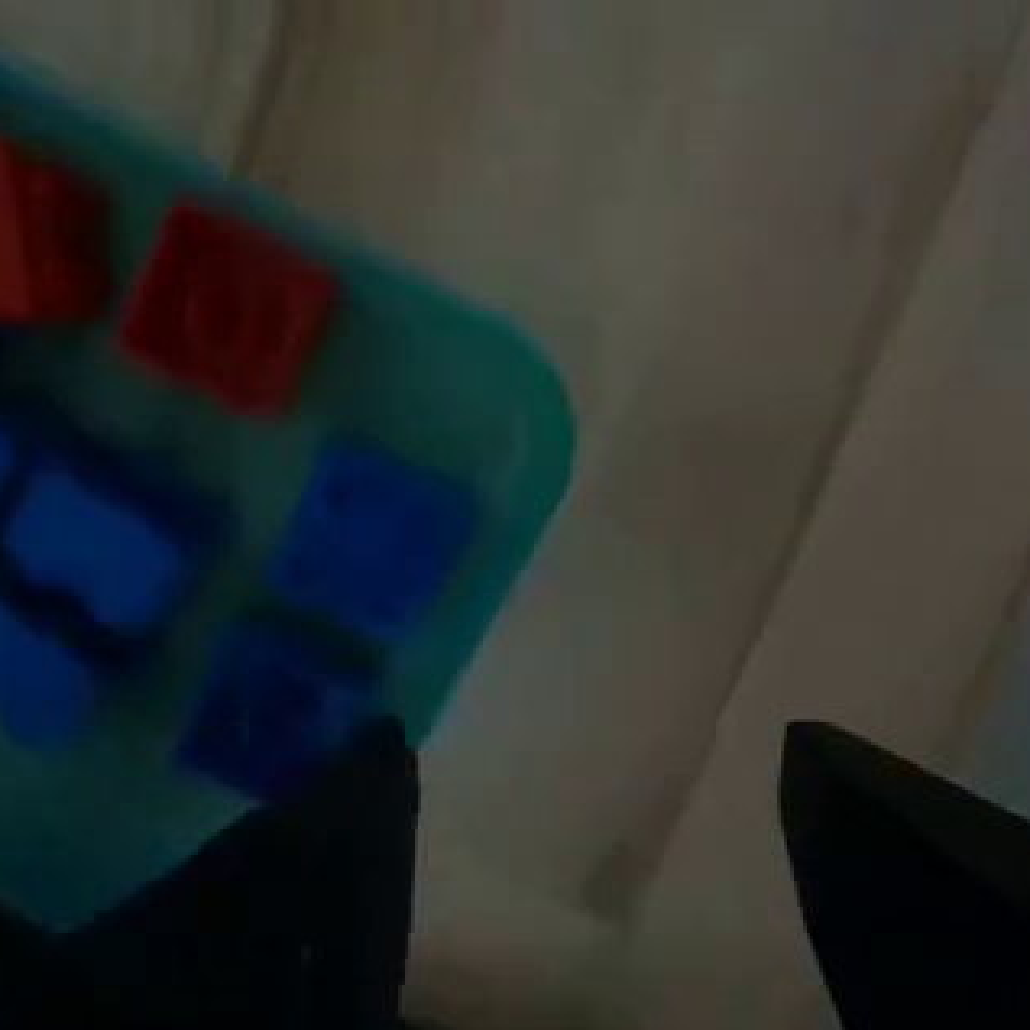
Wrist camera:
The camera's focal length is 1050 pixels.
Along the camera's viewing axis, the blue block at (383, 516) is 206 mm out.
Along the camera's viewing axis, the red block at (231, 309) is 202 mm out.
From the image, the width of the blue block at (383, 516) is estimated at 32 mm.
